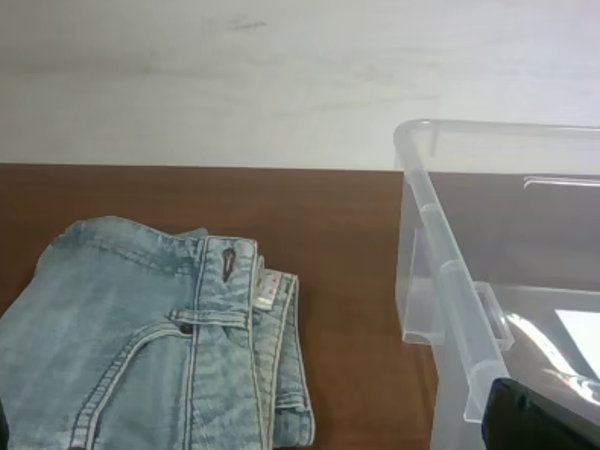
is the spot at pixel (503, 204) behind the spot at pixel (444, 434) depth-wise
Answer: yes
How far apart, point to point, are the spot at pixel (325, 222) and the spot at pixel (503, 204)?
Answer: 18.2 cm
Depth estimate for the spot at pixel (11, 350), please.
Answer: 27.4 cm
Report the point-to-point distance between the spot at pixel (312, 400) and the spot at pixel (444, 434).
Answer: 9.2 cm
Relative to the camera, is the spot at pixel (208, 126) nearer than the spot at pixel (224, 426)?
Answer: no
